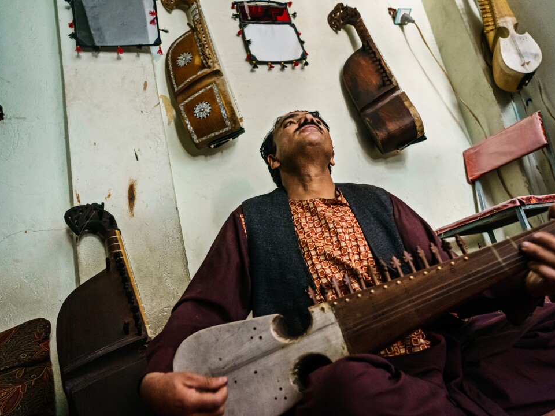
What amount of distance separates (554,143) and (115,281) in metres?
3.03

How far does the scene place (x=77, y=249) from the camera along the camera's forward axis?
1.64 meters

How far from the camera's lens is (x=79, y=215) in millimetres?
1598

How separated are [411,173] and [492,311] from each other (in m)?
1.72

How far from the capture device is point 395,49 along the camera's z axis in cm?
311

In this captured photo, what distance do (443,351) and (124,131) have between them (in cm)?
173

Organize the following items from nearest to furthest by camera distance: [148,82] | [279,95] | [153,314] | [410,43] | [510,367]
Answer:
1. [510,367]
2. [153,314]
3. [148,82]
4. [279,95]
5. [410,43]

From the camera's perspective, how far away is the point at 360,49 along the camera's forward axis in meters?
2.73

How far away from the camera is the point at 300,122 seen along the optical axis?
1.67 metres

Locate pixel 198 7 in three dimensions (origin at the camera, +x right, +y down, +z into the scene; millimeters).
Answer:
(-501, -1273, 2300)

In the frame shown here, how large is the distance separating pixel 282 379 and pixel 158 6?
2.51m

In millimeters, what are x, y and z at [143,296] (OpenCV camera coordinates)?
(-606, 402, 1639)

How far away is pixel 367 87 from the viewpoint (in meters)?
2.63

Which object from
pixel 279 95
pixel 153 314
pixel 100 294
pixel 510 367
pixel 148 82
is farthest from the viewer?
pixel 279 95

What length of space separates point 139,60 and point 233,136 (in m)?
0.70

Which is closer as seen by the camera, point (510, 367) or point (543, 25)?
point (510, 367)

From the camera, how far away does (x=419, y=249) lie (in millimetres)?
1033

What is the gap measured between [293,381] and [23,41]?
91.2 inches

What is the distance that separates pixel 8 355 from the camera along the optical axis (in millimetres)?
1371

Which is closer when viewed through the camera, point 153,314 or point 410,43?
point 153,314

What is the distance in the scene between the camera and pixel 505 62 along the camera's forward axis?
2.69 meters

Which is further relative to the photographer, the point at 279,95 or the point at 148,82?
the point at 279,95

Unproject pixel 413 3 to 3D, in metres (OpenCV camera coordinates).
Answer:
(1.26, -1.90, 3.40)
